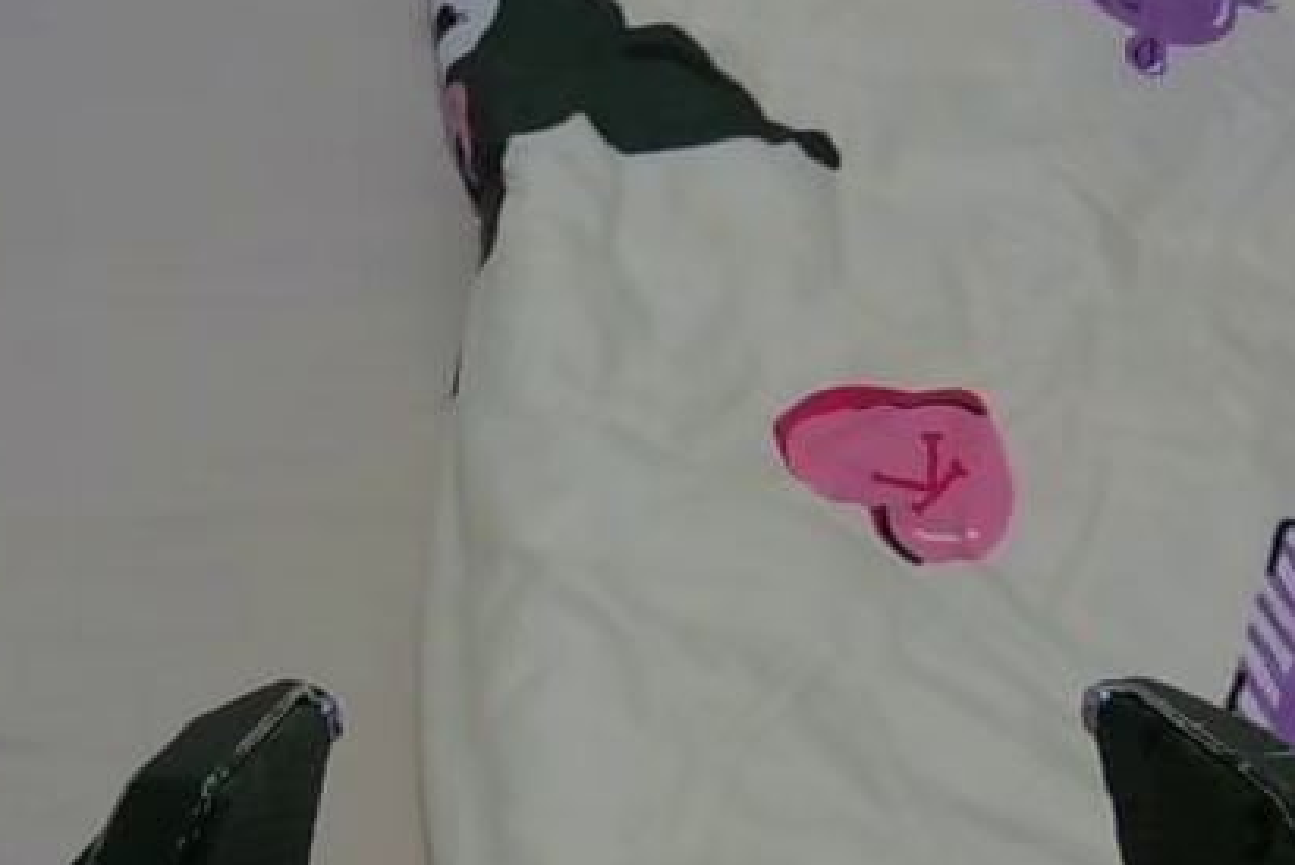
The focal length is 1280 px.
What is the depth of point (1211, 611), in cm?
34.6
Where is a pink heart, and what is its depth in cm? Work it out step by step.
Position in the image: (900, 467)
Edges: (790, 474), (1010, 474)
Apparent size = 1010 - 790 = 220 px
Physical size ≈ 6.5 cm
Depth = focal length × physical size / apparent size = 1280 × 6.5 / 220 = 37.8 cm
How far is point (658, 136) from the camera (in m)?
0.44
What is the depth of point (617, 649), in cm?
32.6
